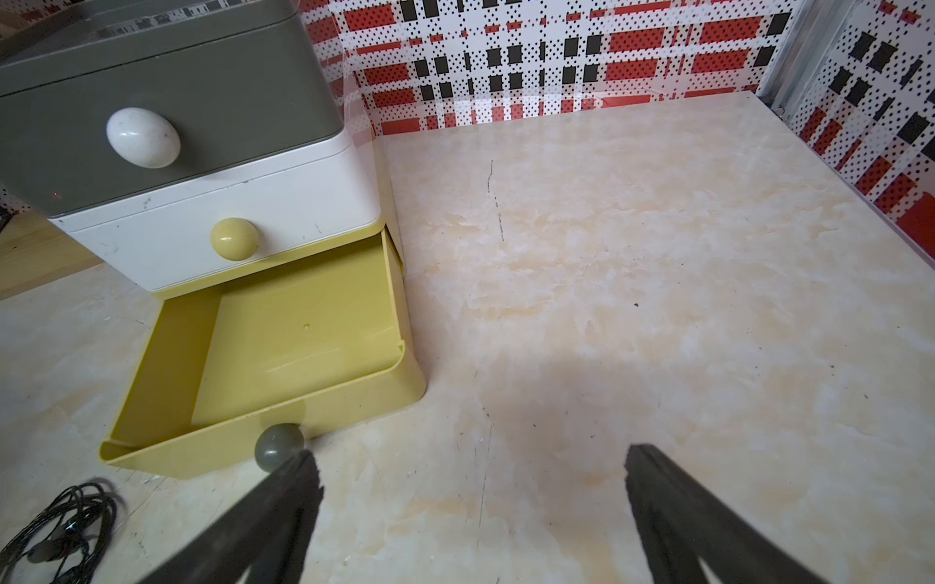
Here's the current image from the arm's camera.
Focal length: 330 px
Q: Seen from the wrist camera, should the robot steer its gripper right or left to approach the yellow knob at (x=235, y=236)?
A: left
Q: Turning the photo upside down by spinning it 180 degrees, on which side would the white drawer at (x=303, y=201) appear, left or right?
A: right
